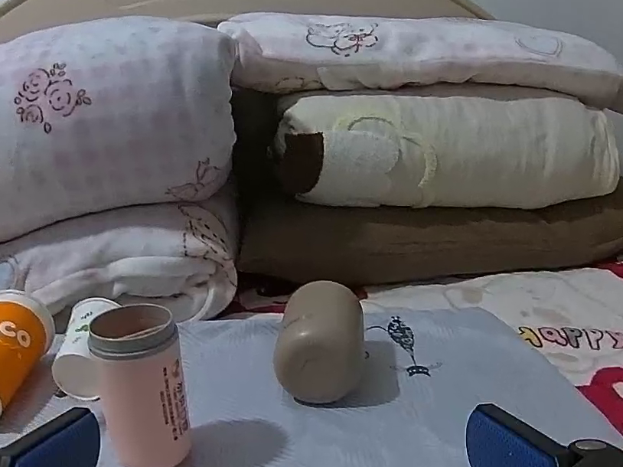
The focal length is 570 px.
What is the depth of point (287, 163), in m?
0.700
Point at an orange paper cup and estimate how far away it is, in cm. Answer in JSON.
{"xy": [11, 333], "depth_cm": 47.6}
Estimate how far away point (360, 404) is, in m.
0.466
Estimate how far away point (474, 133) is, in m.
0.677
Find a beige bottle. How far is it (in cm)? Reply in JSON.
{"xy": [321, 344], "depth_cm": 44.3}
